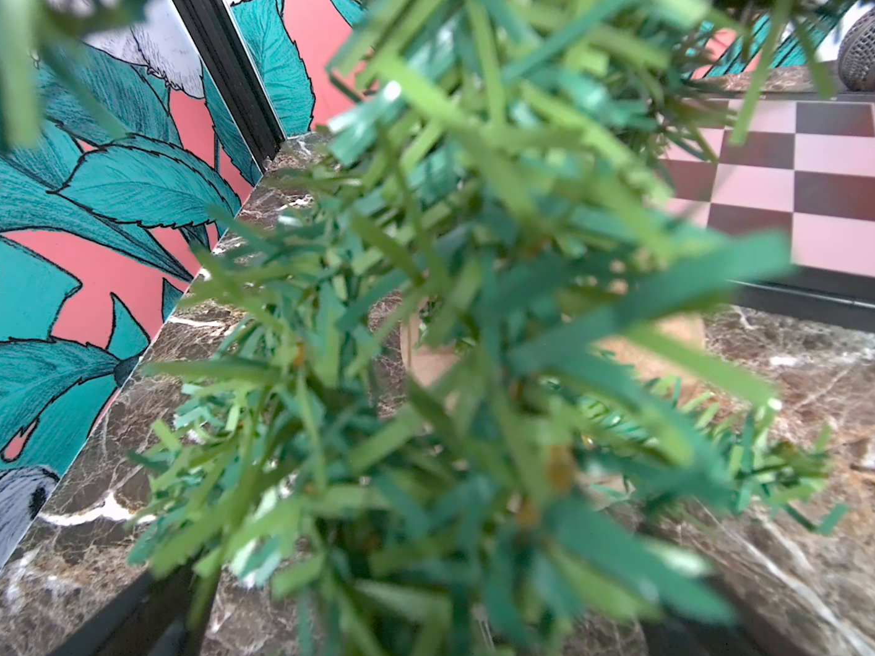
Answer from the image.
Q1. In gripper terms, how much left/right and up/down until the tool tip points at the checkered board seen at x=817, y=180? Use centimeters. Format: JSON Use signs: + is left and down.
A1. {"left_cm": -18.7, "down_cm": -5.1}

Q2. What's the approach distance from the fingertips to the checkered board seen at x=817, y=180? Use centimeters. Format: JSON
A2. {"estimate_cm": 13.9}

